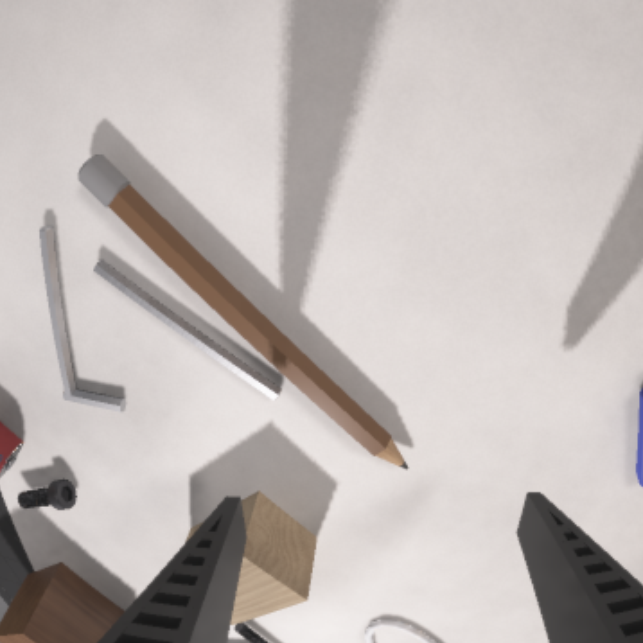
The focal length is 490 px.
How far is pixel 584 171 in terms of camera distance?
10.5 centimetres

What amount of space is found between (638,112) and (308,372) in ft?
0.361

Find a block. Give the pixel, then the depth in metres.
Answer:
(272,561), 0.145 metres

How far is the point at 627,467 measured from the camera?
142mm

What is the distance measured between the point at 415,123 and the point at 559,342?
0.071 meters

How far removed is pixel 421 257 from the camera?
0.120 m

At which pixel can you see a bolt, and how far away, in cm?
(54, 496), 16.5 cm

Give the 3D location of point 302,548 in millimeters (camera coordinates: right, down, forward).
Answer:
(-7, 80, 160)

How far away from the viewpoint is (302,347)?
0.444 feet

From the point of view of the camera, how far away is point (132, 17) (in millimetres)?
100

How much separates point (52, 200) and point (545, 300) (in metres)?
0.140

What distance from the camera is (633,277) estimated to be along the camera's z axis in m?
0.114

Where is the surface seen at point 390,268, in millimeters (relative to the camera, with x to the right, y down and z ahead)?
(17, -13, 123)

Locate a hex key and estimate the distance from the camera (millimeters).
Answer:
[61,331], 139 millimeters

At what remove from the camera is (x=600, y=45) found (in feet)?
0.298

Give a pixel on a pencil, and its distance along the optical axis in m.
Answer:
(234, 306), 0.123 m

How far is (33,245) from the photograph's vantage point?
131 mm
